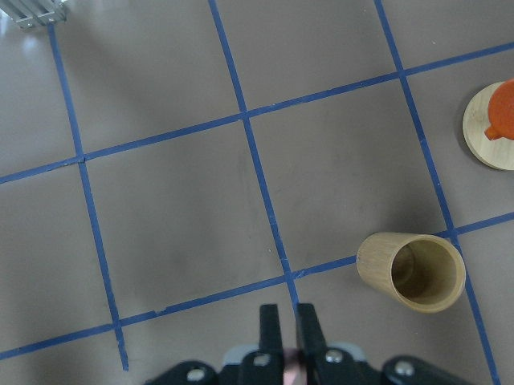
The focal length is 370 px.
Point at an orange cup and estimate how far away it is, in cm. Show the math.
Position in the image: (500, 111)
Edge pixels: (499, 87), (499, 138)
Span in the image = 138 - 87 = 51 px
Real span ≈ 5.6 cm
Depth = focal length · real span / span in the image = 370 · 5.6 / 51 = 40.6 cm
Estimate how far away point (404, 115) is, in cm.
53.7
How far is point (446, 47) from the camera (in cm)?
54.6
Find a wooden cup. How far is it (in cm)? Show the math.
Position in the image: (418, 269)
Edge pixels: (365, 239), (461, 292)
Span in the image = √((461 - 365)² + (292 - 239)²) = 110 px
Real span ≈ 13.7 cm
Depth = focal length · real span / span in the image = 370 · 13.7 / 110 = 46.1 cm
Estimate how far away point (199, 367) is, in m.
0.106
